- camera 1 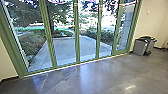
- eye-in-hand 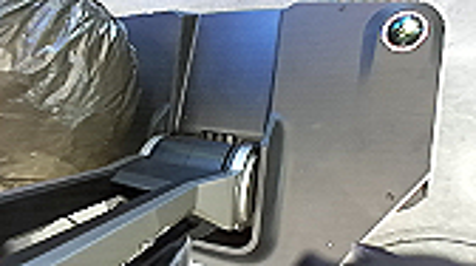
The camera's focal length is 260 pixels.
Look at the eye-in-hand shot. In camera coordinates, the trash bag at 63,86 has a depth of 283 mm.
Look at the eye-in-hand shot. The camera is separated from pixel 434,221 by 576 mm.
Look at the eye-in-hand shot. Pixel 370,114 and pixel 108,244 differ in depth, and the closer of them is pixel 108,244.
